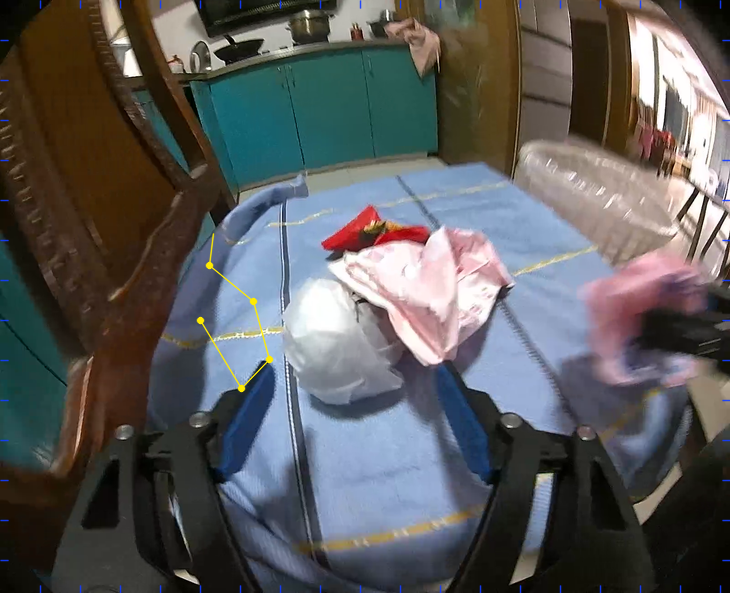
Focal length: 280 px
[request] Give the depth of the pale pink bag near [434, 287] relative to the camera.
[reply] about 0.129 metres
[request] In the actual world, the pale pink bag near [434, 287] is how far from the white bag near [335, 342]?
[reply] about 0.054 metres
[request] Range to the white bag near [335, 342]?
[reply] about 0.133 metres
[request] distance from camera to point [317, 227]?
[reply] about 0.310 metres
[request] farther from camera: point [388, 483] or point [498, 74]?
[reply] point [498, 74]
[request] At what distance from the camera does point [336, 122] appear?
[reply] about 1.358 metres
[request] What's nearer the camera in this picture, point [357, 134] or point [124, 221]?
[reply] point [124, 221]
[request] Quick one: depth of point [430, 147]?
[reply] about 1.549 metres
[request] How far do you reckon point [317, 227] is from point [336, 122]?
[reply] about 1.373 metres
